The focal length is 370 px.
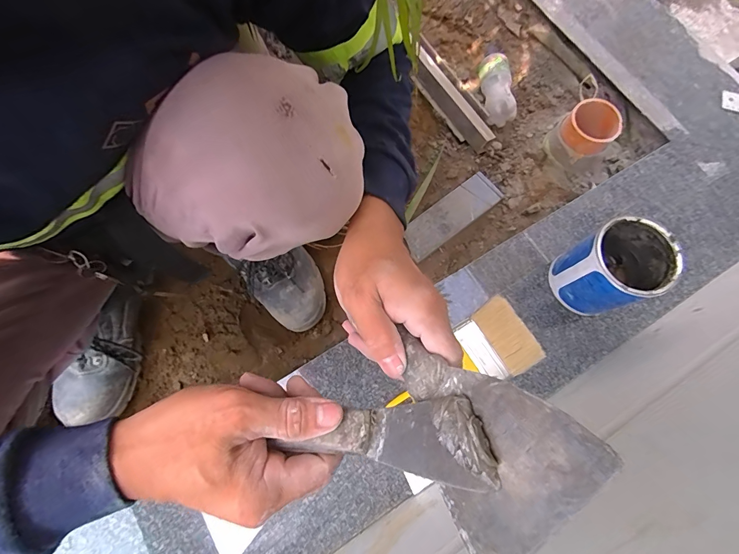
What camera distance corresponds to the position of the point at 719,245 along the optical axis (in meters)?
0.572

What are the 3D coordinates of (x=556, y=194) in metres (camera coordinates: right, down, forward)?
(0.340, -0.150, 0.664)

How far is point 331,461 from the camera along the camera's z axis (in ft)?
0.714

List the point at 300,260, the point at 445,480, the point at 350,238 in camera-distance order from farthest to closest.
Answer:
the point at 300,260, the point at 350,238, the point at 445,480

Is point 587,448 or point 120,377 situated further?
point 120,377

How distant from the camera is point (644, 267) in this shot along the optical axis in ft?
1.613

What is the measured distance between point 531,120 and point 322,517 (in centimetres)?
78.1

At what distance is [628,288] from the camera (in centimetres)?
42.1

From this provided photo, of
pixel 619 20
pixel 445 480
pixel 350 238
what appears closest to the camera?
pixel 445 480

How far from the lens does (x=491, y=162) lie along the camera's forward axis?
0.718 meters

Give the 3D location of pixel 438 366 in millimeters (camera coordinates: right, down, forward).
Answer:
(44, 57, 232)

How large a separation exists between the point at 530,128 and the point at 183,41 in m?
0.695

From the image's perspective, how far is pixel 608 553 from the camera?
0.204 m

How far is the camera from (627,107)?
0.686 metres

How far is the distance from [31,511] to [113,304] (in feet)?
1.366

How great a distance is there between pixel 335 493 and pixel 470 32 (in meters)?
0.958

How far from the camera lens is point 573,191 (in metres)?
0.663

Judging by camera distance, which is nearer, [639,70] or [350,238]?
[350,238]

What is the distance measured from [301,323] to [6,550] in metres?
0.437

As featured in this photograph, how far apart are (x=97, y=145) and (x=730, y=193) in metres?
0.831

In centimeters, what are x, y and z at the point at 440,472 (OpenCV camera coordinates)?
(4.0, 10.9, 20.4)

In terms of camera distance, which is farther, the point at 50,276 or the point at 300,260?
the point at 300,260

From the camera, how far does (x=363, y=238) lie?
0.271m
